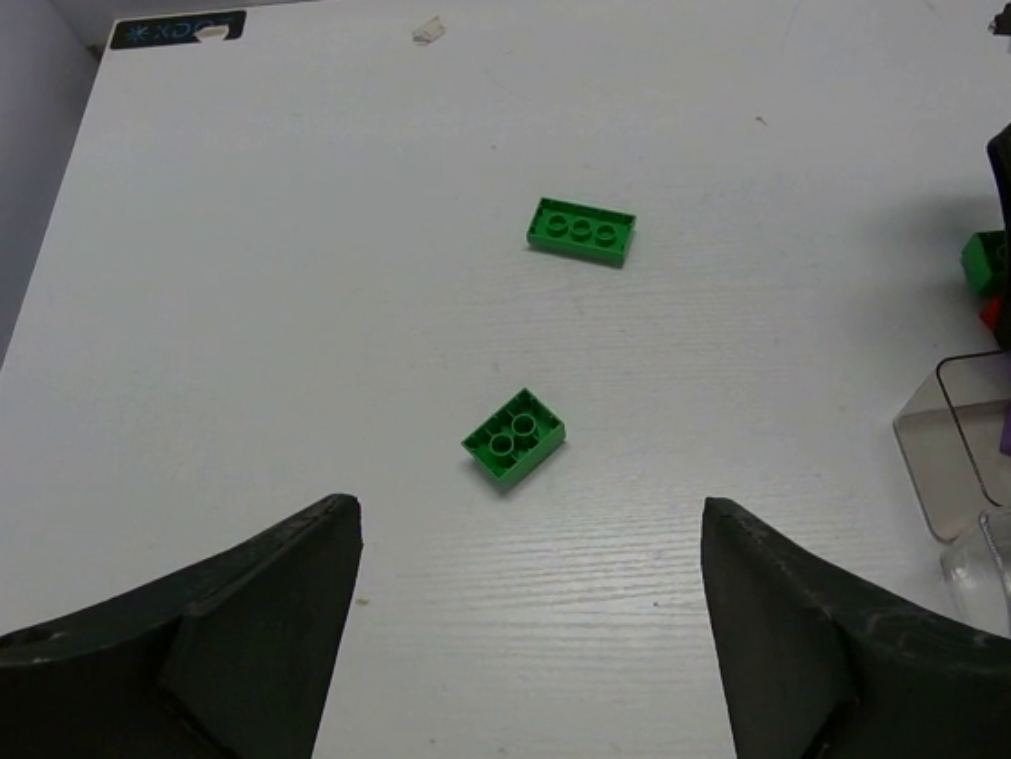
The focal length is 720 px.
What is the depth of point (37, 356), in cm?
45.9
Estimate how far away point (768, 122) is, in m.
0.49
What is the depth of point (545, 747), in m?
0.34
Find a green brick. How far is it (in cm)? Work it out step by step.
Position in the image: (984, 255)
Endpoints: (984, 233), (984, 296)
Span in pixels = 296 − 233 = 63 px
True span ≈ 3.7 cm
Depth = focal length × true span / span in pixels = 720 × 3.7 / 63 = 42.3 cm
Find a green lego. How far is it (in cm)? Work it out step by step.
Position in the image: (569, 227)
Endpoints: (532, 220), (628, 241)
Span in pixels = √((628 − 532)² + (241 − 220)²) = 98 px
True span ≈ 6.3 cm
Depth = focal length × true span / span in pixels = 720 × 6.3 / 98 = 46.3 cm
